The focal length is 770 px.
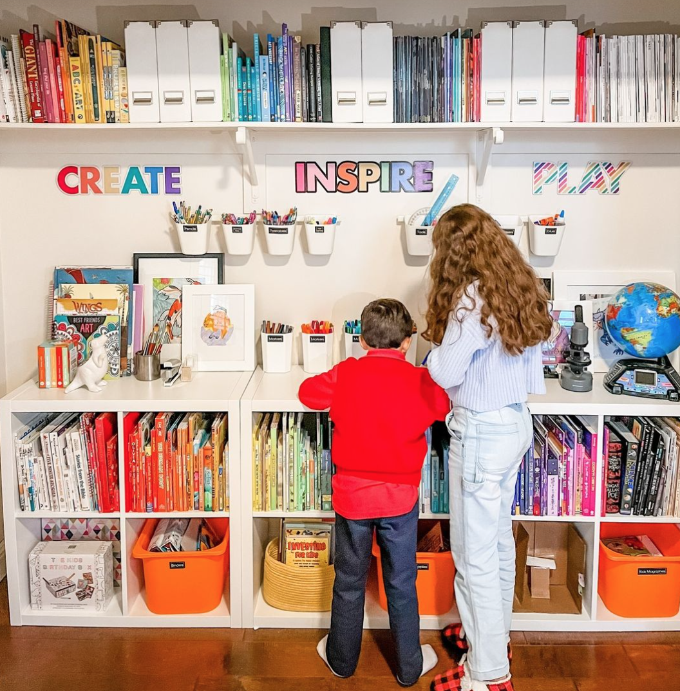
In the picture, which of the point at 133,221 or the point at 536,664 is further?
the point at 133,221

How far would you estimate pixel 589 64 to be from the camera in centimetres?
246

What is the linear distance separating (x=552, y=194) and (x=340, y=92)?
84 centimetres

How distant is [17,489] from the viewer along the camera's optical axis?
2.50 metres

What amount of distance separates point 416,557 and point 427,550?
119 millimetres

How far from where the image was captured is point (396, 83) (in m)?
2.49

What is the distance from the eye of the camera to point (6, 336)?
2820 millimetres

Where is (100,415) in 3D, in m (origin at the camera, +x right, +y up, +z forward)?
(-0.77, -0.23, 2.50)

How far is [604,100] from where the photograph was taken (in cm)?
249

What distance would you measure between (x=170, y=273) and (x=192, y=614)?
118 cm

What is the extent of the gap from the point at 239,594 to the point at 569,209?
5.71 ft

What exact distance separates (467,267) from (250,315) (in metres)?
1.00

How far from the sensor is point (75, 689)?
2201 millimetres

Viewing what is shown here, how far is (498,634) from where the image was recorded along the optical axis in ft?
6.98

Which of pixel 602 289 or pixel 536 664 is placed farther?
pixel 602 289

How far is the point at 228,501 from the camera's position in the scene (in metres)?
2.47

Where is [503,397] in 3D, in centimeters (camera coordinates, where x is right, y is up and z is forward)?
(43, -14, 205)

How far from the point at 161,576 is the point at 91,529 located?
1.51ft

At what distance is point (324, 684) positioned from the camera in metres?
2.23

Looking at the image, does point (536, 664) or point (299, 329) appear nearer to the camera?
point (536, 664)

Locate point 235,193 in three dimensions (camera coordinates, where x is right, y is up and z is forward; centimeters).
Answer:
(-37, 54, 275)
